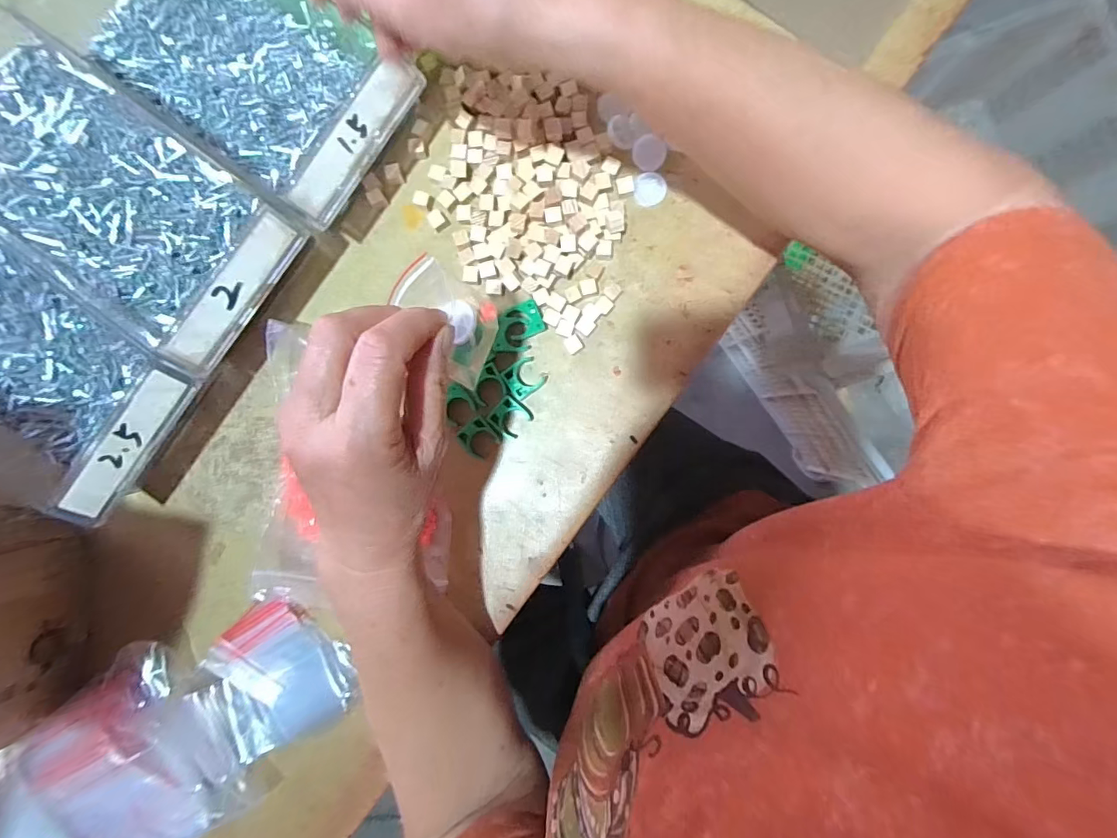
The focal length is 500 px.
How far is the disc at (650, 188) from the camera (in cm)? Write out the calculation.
Edge pixels: (650, 172), (650, 208)
Actual size ≈ 2.6 cm
Apparent size = 208 − 172 = 36 px
Distance = focal length × actual size ÷ apparent size = 500 × 2.6 ÷ 36 = 36.1 cm
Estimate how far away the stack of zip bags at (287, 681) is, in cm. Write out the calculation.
Edge pixels: (217, 712), (347, 646)
Actual size ≈ 10.6 cm
Apparent size = √((347 − 217)² + (712 − 646)²) = 146 px
Distance = focal length × actual size ÷ apparent size = 500 × 10.6 ÷ 146 = 36.3 cm
